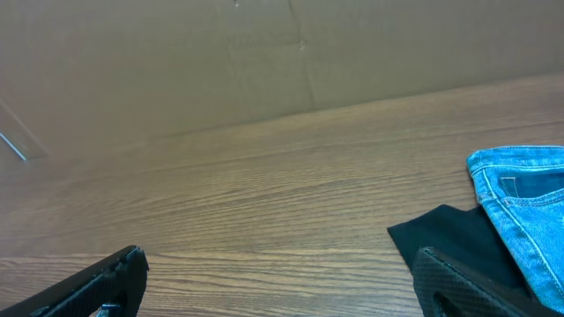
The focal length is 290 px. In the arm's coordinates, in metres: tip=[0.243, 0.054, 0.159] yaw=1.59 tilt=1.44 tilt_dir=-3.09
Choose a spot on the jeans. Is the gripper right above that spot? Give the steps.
Jeans: at (517, 172)
Where the gripper would land: below the picture
Gap right in the picture: about 0.220 m
Gap up in the picture: about 0.184 m
Picture right, in the arm's axes = (cos(yaw), sin(yaw)) = (cos(1.59), sin(1.59)) = (-0.019, 1.000)
Picture up, in the arm's axes = (-sin(yaw), cos(yaw)) = (-1.000, -0.019)
Move = gap right * picture right + gap up * picture up = 0.220 * (-0.019, 1.000) + 0.184 * (-1.000, -0.019) = (-0.188, 0.217) m
Goal = tip + move = (0.243, 0.054) + (-0.188, 0.217) = (0.055, 0.271) m
Length of the move = sqrt((-0.188)^2 + 0.217^2) = 0.287 m
Lined up (within 0.02 m)? 0.287 >= 0.02, so no
